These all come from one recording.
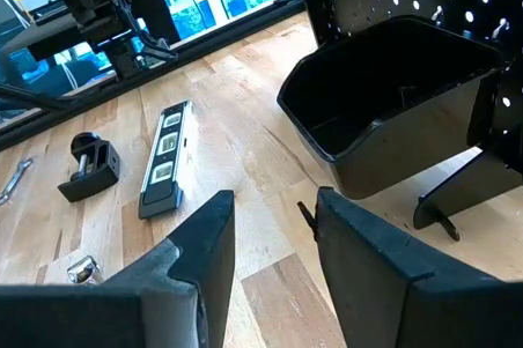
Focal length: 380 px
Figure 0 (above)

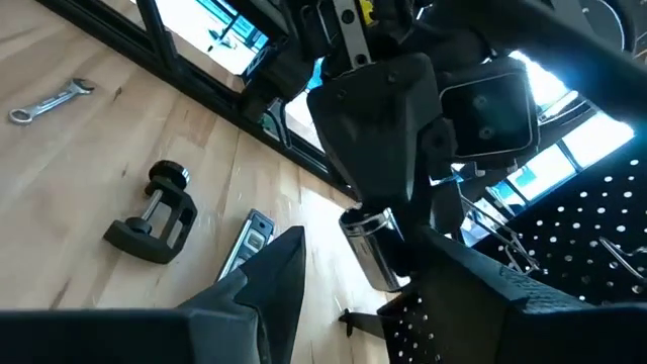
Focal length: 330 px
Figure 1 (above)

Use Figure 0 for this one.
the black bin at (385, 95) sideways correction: Right 9.8 cm
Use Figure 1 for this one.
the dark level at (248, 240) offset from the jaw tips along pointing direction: 24.5 cm
